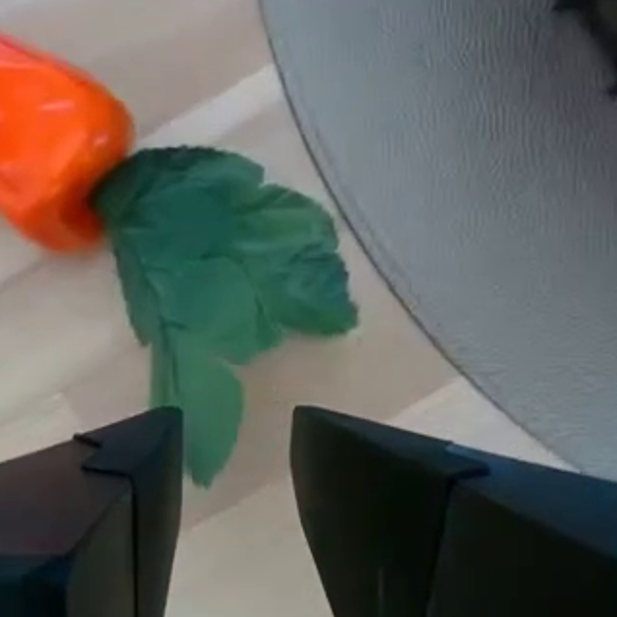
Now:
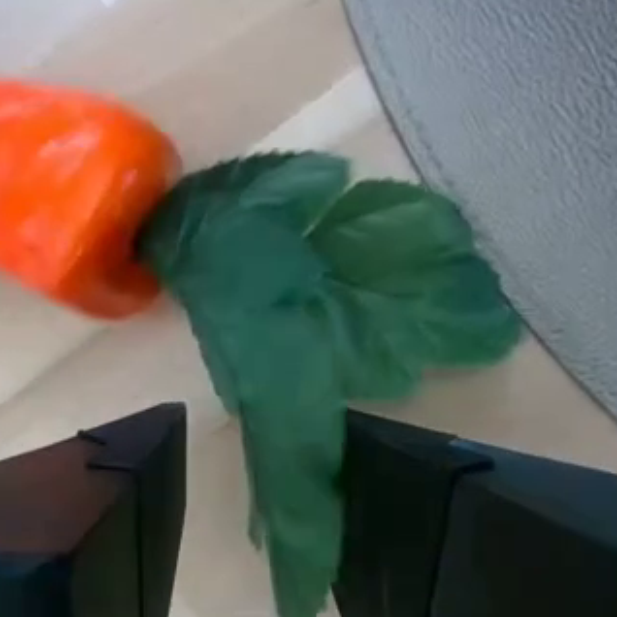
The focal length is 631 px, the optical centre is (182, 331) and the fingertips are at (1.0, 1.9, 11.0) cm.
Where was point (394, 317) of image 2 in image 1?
[272, 288]
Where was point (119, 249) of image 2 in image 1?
[78, 196]
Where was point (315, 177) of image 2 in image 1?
[238, 173]
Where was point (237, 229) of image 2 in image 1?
[179, 200]
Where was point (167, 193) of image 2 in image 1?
[126, 160]
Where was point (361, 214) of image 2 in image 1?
[265, 208]
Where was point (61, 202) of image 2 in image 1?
[40, 152]
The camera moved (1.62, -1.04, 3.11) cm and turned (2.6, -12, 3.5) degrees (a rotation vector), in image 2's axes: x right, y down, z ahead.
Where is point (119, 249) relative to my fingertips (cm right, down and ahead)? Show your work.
Same point in image 1: (78, 196)
Lens distortion: small
Corrected for the turn = (78, 196) rotated by (-2.6, 12, -3.5) degrees = (204, 230)
Shift in x = 204 - 119 = 85 px
Pixels from centre = 204 - 182 = 22 px
Depth = (focal length · move right - pixels from centre · move ahead) / shift = (631 · 1.62 - 22 · 3.11) / 85 = (1022.22 - 68.42) / 85 = 953.8 / 85 = 11.2 cm
Right of the camera = (x - centre x) · depth / focal length = (119 - 182) · 11.2 / 631 = -1.1 cm
Down from the camera = (y - centre y) · depth / focal length = (249 - 331) · 11.2 / 631 = -1.5 cm
From the fingertips = (right, down, depth) - fingertips = (-1.1, -1.5, 11.2) - (1.0, 1.9, 11.0) = (-2.1, -3.4, 0.2) cm
If I closed now, would that point be between the fingertips? no
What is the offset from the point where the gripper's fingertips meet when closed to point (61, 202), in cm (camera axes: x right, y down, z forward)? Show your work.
Same point in image 1: (40, 152)
Lens distortion: small
Corrected for the turn = (40, 152) rotated by (-2.6, 12, -3.5) degrees = (166, 191)
Shift in x = 166 - 61 = 105 px
Pixels from centre = 166 - 182 = -16 px
Depth = (focal length · move right - pixels from centre · move ahead) / shift = (631 · 1.62 - (-16) · 3.11) / 105 = (1022.22 - (-49.76)) / 105 = 1071.98 / 105 = 10.2 cm
Right of the camera = (x - centre x) · depth / focal length = (61 - 182) · 10.2 / 631 = -2.0 cm
Down from the camera = (y - centre y) · depth / focal length = (202 - 331) · 10.2 / 631 = -2.1 cm
From the fingertips = (right, down, depth) - fingertips = (-2.0, -2.1, 10.2) - (1.0, 1.9, 11.0) = (-3.0, -4.0, -0.8) cm
If I closed now, would that point be between the fingertips? no
